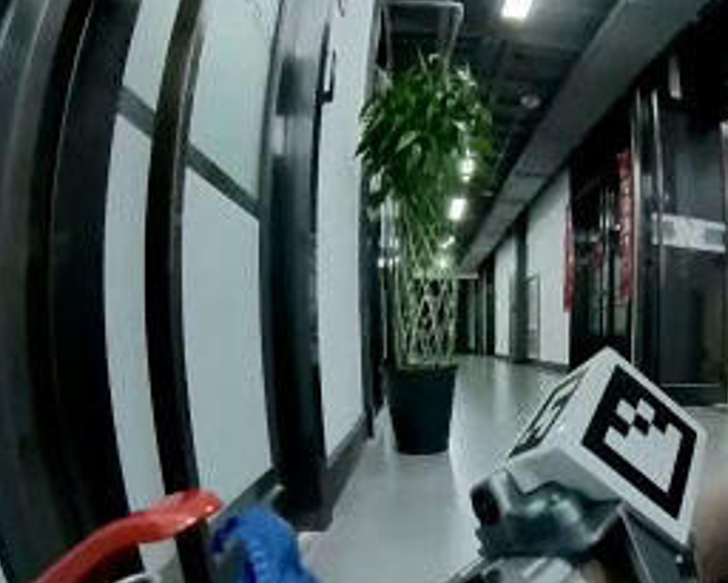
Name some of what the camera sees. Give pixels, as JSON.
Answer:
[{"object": "red handle", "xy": [106, 567]}]

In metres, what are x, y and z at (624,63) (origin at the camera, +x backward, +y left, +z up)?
(-3.250, -2.046, 2.132)

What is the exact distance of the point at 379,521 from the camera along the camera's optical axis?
3.880 feet

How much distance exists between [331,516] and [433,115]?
1.62m

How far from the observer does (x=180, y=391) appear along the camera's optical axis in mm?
541

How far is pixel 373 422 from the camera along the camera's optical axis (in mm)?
2452

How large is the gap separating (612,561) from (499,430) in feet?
7.61

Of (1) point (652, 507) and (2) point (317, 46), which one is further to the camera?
(2) point (317, 46)

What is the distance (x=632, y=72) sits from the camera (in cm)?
331.5

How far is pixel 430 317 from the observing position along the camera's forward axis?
1.98 metres

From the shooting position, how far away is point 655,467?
12.5 centimetres

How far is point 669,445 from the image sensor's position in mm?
133

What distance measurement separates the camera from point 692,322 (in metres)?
2.79

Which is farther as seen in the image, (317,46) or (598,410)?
(317,46)

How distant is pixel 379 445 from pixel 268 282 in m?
1.29

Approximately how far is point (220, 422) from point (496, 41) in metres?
4.29

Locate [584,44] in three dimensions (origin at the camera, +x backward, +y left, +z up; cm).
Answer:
(-361.6, -184.0, 245.4)

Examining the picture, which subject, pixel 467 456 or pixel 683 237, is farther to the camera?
pixel 683 237
